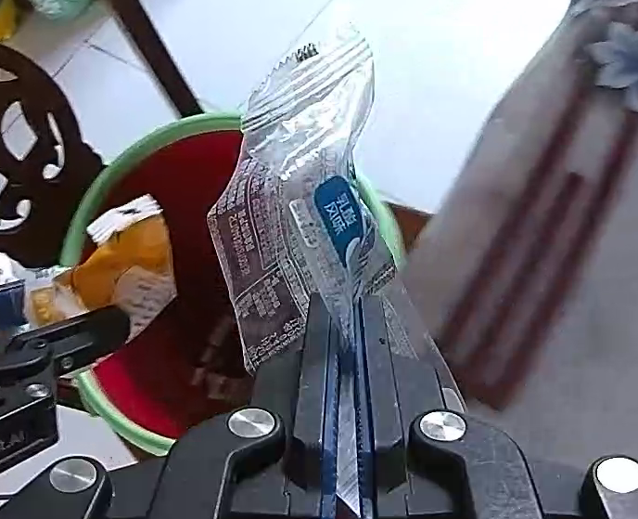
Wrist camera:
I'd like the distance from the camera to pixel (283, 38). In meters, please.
Estimated at 1.306 m.
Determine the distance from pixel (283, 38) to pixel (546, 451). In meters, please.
~1.258 m
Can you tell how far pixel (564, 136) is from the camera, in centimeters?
Close to 27.5 cm.
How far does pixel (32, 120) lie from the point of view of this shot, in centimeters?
Estimated at 43.7 cm.
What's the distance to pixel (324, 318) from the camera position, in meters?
Maybe 0.116 m.
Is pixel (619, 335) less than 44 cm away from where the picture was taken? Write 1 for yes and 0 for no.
1
